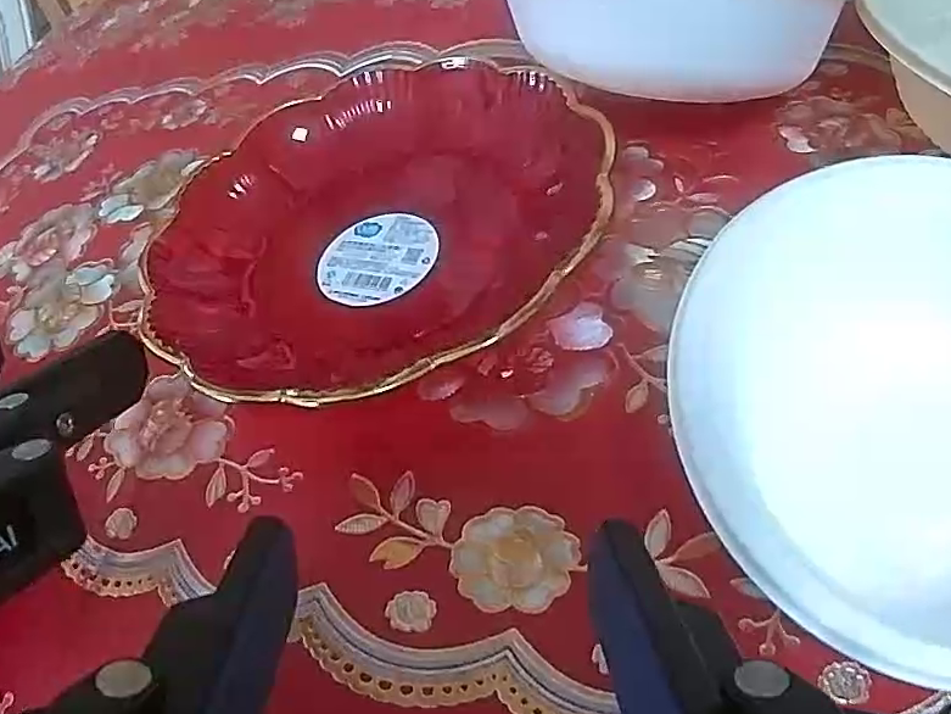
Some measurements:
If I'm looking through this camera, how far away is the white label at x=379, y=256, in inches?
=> 10.0
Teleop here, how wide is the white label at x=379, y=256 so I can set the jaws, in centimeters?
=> 4.3
